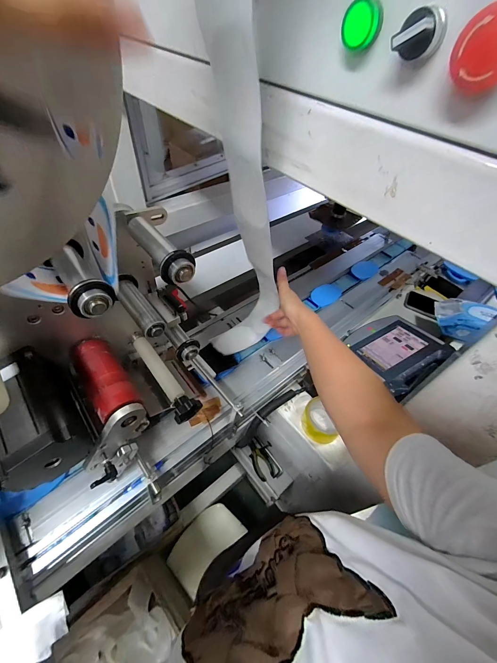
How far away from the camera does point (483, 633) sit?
15.5 centimetres

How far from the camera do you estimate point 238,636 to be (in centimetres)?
19.6

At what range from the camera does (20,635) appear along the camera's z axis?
1.166 ft

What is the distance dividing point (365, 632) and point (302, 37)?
46.6cm

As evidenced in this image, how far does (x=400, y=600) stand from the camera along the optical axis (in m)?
0.182

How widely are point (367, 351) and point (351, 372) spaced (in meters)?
0.332

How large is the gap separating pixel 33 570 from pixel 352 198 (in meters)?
0.666

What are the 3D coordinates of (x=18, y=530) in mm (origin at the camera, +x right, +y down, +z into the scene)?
(-362, 312, 441)

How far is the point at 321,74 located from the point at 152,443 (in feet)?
1.964

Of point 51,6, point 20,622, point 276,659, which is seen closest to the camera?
point 51,6

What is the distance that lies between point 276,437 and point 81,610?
2.333 feet

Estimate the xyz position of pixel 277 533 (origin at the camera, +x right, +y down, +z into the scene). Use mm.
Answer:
(27, 194, 270)

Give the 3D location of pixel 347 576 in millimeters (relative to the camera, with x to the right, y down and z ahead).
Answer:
(73, 181, 207)

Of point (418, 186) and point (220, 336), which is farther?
point (220, 336)

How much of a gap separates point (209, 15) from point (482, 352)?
1.259ft

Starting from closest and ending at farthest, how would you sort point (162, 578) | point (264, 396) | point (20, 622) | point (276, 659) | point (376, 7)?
1. point (276, 659)
2. point (376, 7)
3. point (20, 622)
4. point (264, 396)
5. point (162, 578)

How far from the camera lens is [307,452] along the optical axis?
71.3cm

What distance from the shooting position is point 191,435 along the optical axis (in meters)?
0.562

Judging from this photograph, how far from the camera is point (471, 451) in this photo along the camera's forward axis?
31.9cm

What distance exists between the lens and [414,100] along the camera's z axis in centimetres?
21.9

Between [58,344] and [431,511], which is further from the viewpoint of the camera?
[58,344]

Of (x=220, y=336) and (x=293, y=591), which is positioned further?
(x=220, y=336)

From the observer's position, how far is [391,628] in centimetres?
17.3
